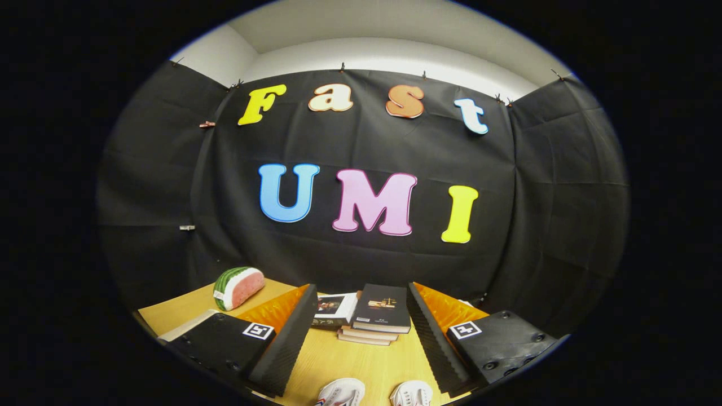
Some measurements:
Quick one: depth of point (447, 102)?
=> 79.7 centimetres
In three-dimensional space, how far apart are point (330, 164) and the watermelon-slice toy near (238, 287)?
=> 70.4 centimetres
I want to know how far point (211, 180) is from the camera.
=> 72.2 centimetres
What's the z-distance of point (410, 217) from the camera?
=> 80.8 centimetres
